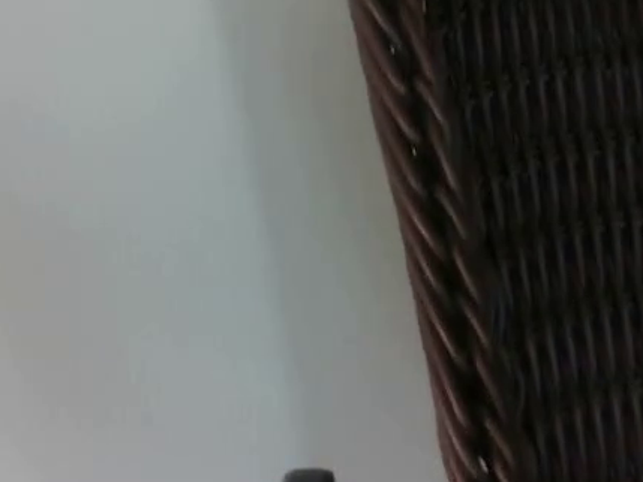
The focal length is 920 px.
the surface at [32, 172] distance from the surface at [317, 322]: 90 millimeters.
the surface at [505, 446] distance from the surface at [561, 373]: 63 millimeters.
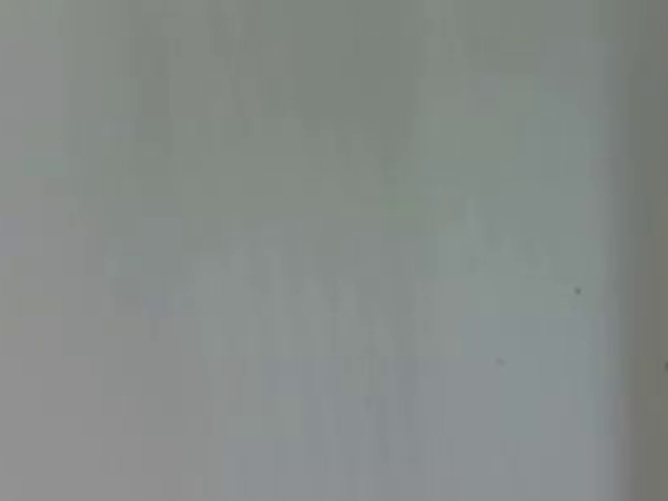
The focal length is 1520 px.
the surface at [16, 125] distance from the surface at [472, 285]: 78 millimeters.
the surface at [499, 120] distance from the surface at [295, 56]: 37 millimeters.
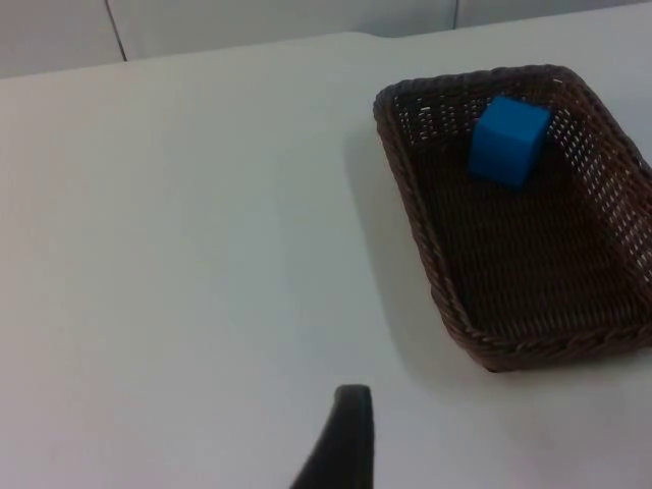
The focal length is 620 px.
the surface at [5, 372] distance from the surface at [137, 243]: 142 millimeters.
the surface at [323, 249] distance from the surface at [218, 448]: 187 millimeters.
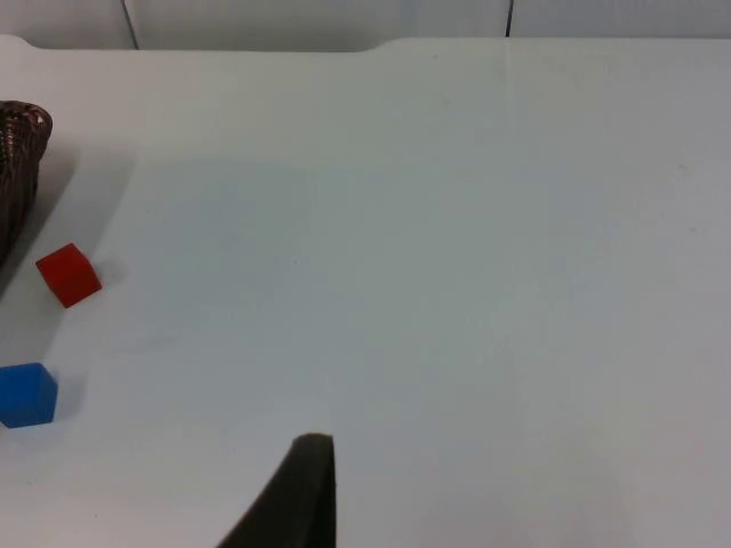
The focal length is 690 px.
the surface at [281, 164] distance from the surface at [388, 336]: 208 millimeters.
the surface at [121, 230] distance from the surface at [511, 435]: 342 millimeters.
